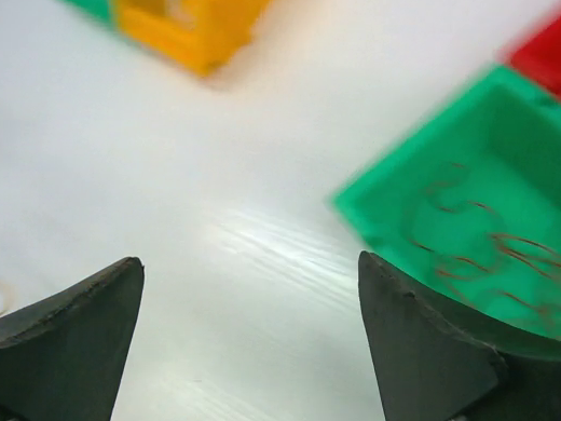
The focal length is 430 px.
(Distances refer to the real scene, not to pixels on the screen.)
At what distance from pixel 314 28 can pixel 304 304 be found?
0.761 ft

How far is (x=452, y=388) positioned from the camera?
0.253 ft

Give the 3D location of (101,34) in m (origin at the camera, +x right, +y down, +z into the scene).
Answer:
(-0.194, -0.191, 0.452)

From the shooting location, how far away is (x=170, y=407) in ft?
1.051

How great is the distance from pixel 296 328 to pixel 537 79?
0.695 feet

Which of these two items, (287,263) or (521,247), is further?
(287,263)

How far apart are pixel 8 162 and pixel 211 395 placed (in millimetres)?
339

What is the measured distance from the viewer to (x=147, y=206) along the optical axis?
375mm

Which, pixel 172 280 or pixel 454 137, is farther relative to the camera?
pixel 172 280

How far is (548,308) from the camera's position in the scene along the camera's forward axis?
257 mm

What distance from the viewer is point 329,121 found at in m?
0.339

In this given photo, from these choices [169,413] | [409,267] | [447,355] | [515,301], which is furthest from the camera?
[169,413]

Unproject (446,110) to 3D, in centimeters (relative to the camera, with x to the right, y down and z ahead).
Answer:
(8.9, -5.4, 23.3)

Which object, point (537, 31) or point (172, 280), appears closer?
point (537, 31)

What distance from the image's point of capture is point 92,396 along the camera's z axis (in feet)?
0.339

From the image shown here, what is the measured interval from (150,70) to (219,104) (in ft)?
0.307

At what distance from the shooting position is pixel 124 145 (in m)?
0.401

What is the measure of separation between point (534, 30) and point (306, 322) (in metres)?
0.223

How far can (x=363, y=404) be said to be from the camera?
0.918ft

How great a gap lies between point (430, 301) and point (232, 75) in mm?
327

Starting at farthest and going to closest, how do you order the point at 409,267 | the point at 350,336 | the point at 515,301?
the point at 350,336 > the point at 515,301 > the point at 409,267

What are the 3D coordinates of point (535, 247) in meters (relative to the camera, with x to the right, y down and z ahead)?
(0.157, 0.023, 0.267)

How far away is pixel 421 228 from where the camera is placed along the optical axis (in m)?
0.293
